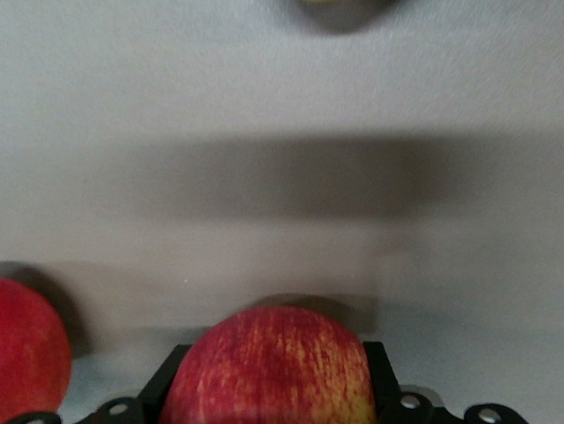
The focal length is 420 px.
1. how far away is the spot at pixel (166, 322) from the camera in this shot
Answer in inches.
Approx. 6.7 in
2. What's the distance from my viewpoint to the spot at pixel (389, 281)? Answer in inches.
Approx. 5.8 in
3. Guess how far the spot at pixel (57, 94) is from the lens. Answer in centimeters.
Approx. 14.7 cm
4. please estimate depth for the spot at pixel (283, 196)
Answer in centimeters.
Approx. 14.4 cm
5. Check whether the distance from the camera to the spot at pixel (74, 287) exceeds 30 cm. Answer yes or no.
No
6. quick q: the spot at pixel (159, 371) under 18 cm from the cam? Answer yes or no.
Yes
